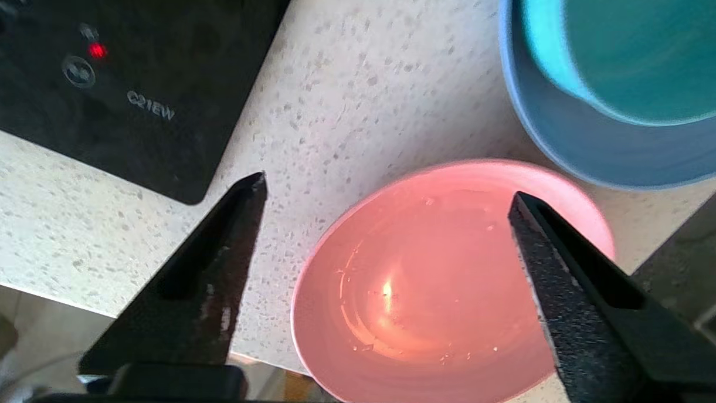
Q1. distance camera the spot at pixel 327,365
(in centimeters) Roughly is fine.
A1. 24 centimeters

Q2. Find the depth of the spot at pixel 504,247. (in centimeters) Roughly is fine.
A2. 24 centimeters

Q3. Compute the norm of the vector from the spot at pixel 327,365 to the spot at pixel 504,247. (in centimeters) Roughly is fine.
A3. 14 centimeters

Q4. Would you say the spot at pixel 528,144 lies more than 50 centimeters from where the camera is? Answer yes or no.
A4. no

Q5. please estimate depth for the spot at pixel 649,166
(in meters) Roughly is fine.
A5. 0.21 meters

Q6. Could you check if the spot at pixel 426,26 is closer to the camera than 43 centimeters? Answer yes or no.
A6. yes

